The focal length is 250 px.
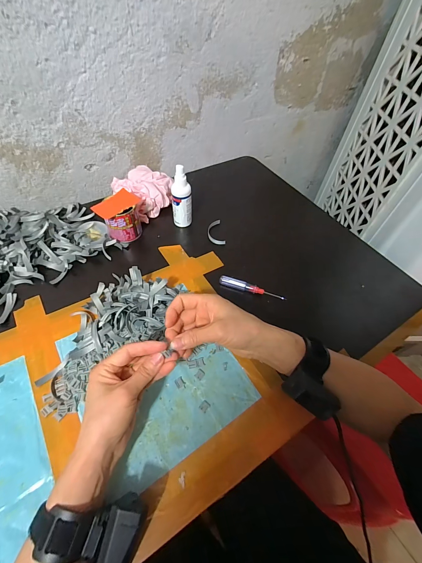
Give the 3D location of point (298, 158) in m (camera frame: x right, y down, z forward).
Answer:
(0.311, -0.435, 0.894)

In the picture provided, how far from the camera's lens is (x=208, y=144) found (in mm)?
653

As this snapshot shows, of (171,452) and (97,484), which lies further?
(171,452)

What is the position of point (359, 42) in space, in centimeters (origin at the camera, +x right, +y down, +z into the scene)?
(40.3, -65.0, 68.8)

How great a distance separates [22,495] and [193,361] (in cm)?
24.0

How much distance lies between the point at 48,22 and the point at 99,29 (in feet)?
0.239

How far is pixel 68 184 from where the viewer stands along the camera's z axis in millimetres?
539

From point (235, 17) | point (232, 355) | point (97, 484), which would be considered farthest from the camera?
point (235, 17)

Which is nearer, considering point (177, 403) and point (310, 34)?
point (177, 403)

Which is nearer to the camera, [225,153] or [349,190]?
[225,153]

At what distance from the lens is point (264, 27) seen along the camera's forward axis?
0.531 metres

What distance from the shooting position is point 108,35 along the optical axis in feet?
1.352

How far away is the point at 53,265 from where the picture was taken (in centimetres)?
46.7

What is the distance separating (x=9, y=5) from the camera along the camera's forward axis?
341 mm

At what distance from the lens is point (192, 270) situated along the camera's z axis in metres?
0.482

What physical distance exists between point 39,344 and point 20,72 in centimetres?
41.8

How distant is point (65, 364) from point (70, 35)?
50.0 centimetres

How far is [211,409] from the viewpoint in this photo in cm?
34.5

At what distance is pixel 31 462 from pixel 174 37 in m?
0.693

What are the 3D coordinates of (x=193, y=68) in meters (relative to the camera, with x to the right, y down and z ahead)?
(-0.036, -0.432, 0.513)

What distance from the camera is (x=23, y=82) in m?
0.397

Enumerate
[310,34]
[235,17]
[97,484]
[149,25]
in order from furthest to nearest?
[310,34] → [235,17] → [149,25] → [97,484]

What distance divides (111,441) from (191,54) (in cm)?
65.3
